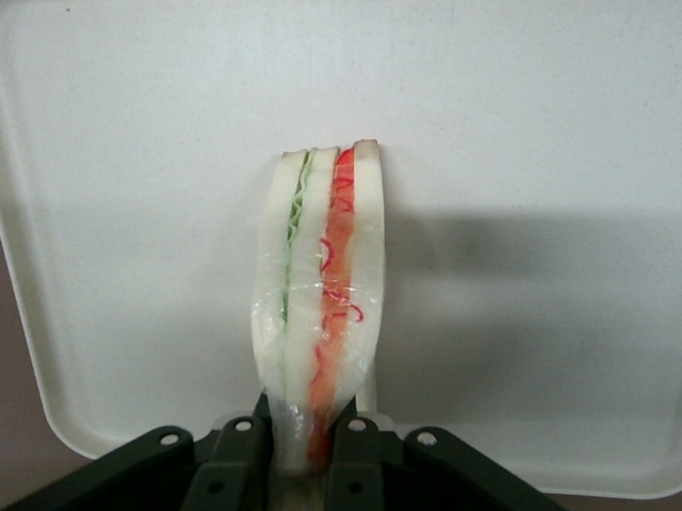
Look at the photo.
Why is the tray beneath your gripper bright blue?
The tray isn't blue; it's white.
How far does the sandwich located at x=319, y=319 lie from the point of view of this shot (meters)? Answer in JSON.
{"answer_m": 0.140}
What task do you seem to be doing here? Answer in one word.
Grasping
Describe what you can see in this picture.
A plastic-wrapped sandwich with green and orange-red fillings is between your black gripper fingers, above a white tray.
